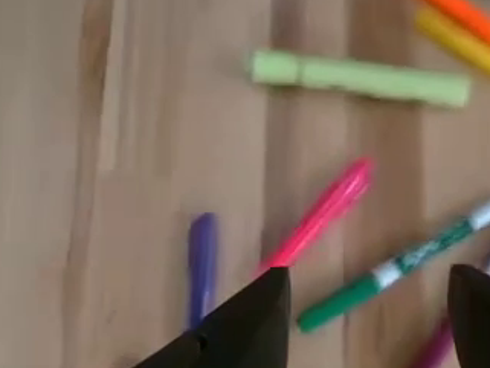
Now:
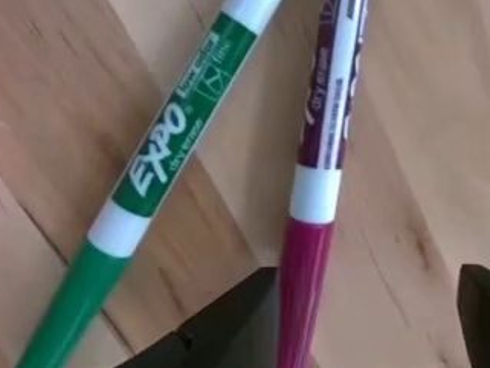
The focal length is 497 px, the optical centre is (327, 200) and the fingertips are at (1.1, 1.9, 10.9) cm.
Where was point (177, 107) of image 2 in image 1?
[434, 242]
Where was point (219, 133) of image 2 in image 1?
[447, 255]
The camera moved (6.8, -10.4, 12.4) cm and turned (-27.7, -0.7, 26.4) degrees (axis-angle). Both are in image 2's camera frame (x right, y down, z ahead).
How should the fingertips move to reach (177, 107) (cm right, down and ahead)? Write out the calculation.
Match in image 1: (434, 242)
Lens distortion: small
Without the rotation = (434, 242) rotated by (27.7, 0.7, -26.4) degrees = (401, -63)
Disparity in x = 401 - 177 = 224 px
Pixels from centre = 401 - 327 = 74 px
Depth = (focal length * move right - pixels from centre * move ahead) / disparity = (497 * 6.8 - 74 * 12.4) / 224 = (3379.6 - 917.6) / 224 = 2462 / 224 = 11.0 cm
Right of the camera = (x - centre x) * depth / focal length = (177 - 327) * 11.0 / 497 = -3.3 cm
Down from the camera = (y - centre y) * depth / focal length = (107 - 200) * 11.0 / 497 = -2.1 cm
Offset = (right, down, depth) - fingertips = (-3.3, -2.1, 11.0) - (1.1, 1.9, 10.9) = (-4.4, -4.0, 0.1) cm
Between the fingers? no
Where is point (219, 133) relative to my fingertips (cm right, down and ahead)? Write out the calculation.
Match in image 1: (447, 255)
Lens distortion: small
Without the rotation = (447, 255) rotated by (27.7, 0.7, -26.4) degrees = (419, -55)
Disparity in x = 419 - 219 = 200 px
Pixels from centre = 419 - 327 = 92 px
Depth = (focal length * move right - pixels from centre * move ahead) / disparity = (497 * 6.8 - 92 * 12.4) / 200 = (3379.6 - 1140.8) / 200 = 2238.8 / 200 = 11.2 cm
Right of the camera = (x - centre x) * depth / focal length = (219 - 327) * 11.2 / 497 = -2.4 cm
Down from the camera = (y - centre y) * depth / focal length = (133 - 200) * 11.2 / 497 = -1.5 cm
Offset = (right, down, depth) - fingertips = (-2.4, -1.5, 11.2) - (1.1, 1.9, 10.9) = (-3.5, -3.4, 0.3) cm
Between the fingers? no
